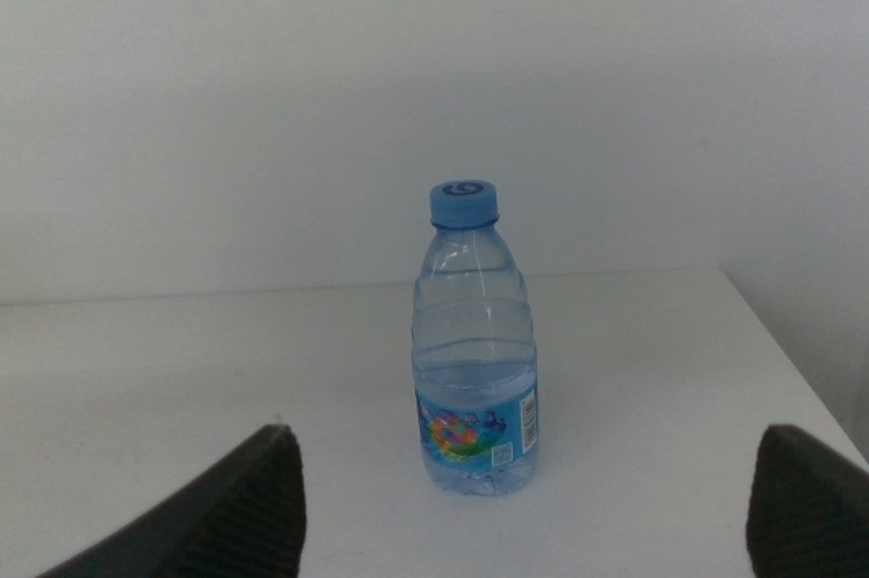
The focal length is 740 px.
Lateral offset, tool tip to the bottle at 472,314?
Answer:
1.5 cm to the left, more or less.
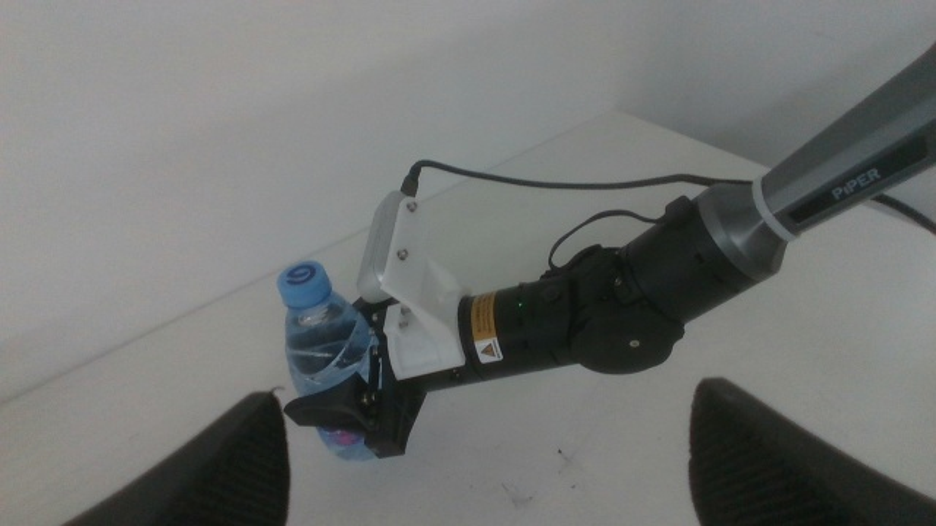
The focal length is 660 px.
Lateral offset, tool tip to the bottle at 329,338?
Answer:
9.1 cm to the left, more or less.
